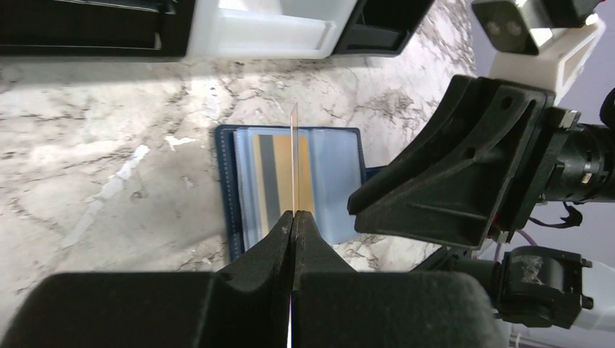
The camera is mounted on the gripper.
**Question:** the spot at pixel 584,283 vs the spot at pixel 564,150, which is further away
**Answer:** the spot at pixel 584,283

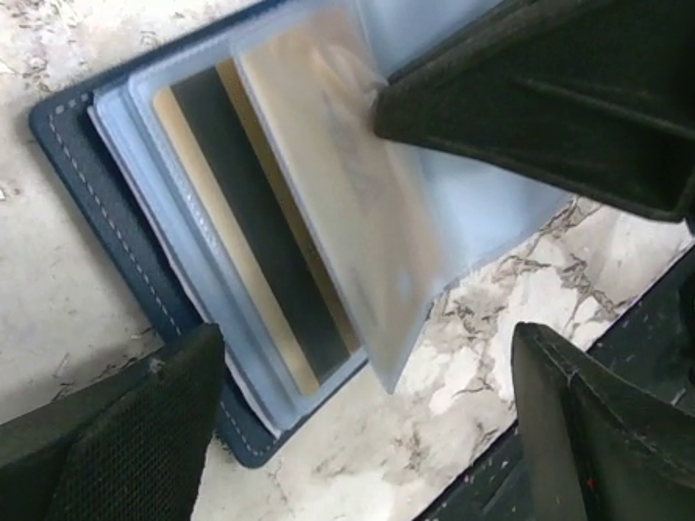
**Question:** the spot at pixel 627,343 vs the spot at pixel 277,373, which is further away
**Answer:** the spot at pixel 627,343

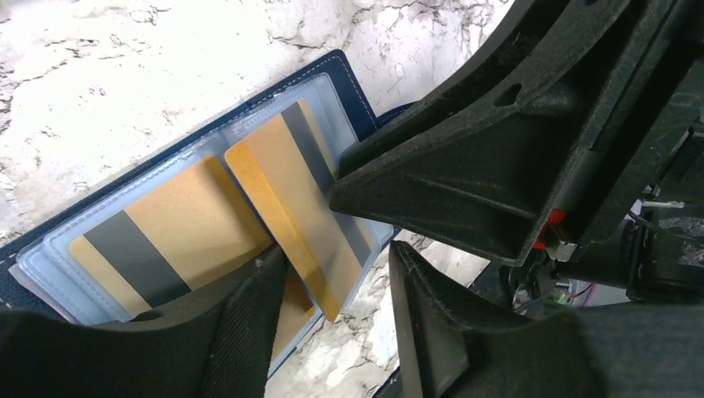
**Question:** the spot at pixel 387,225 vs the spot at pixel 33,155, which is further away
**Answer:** the spot at pixel 387,225

